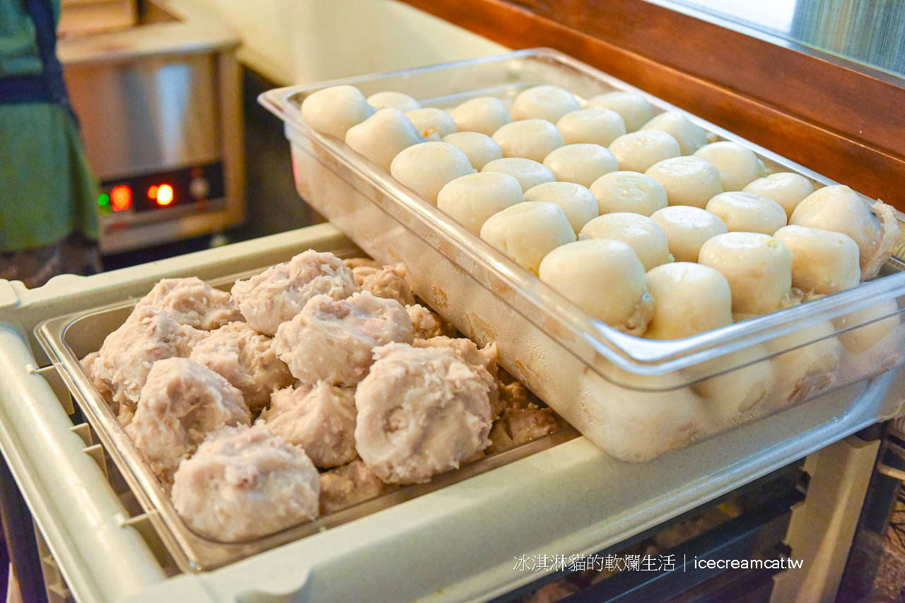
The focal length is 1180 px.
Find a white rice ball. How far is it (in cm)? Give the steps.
Location: (633, 235)
Edge pixels: (591, 220), (672, 256)
Size in pixels = √((672 - 591)² + (256 - 220)²) = 89 px
Real size ≈ 6.3 cm
Distance from the camera = focal length · real size / size in pixels = 1180 · 6.3 / 89 = 83.5 cm
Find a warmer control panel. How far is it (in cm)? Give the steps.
Location: (162, 190)
Edge pixels: (97, 201), (223, 179)
Size in pixels = √((223 - 97)² + (201 - 179)²) = 128 px
Real size ≈ 19.1 cm
Distance from the camera = focal length · real size / size in pixels = 1180 · 19.1 / 128 = 176.1 cm
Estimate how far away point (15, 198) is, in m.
1.40
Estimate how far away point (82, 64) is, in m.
1.58
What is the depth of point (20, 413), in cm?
83.8
